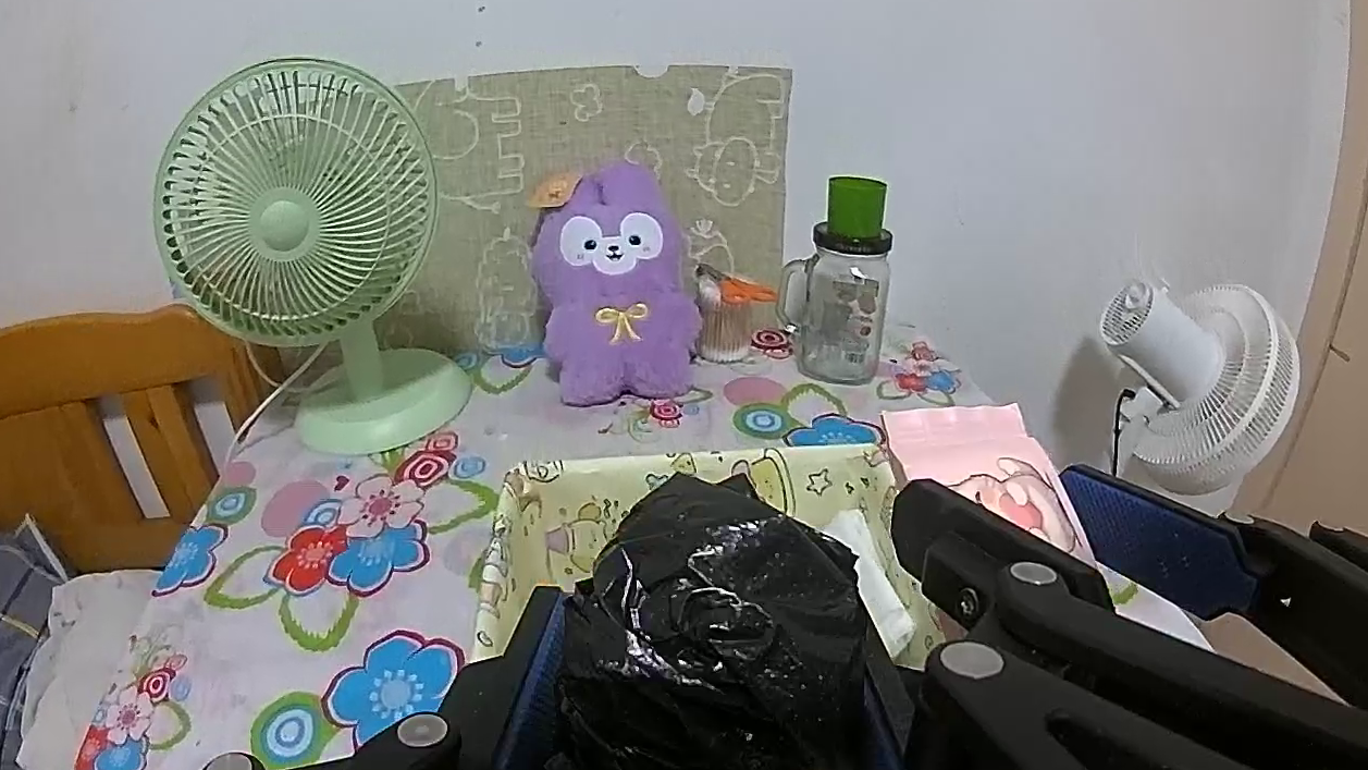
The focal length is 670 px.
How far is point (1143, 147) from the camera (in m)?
0.697
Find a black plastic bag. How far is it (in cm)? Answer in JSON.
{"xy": [718, 622], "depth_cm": 8.4}
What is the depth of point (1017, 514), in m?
0.134
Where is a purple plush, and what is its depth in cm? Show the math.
Pixel: (621, 327)
Endpoints: (545, 295), (681, 274)
Span in the image = sqrt((681 - 545)^2 + (295 - 274)^2) = 138 px
Actual span ≈ 12.3 cm
Depth = focal length * actual span / span in the image = 670 * 12.3 / 138 = 59.7 cm
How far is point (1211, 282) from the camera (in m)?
0.833
